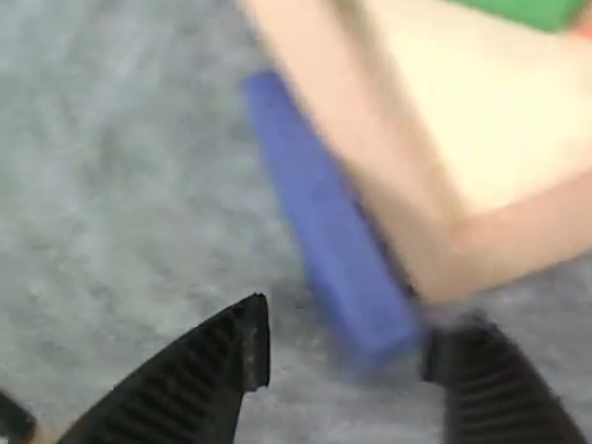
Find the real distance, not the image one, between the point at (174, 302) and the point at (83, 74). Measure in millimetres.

Just about 49 millimetres.

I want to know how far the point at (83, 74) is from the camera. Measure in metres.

0.099 metres from the camera.

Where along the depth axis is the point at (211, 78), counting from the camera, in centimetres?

Depth: 9.7 centimetres.

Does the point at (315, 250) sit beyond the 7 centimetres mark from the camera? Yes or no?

Yes

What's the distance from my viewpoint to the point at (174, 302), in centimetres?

Approximately 12.4 centimetres.

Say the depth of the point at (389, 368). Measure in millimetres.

I'd say 124 millimetres.

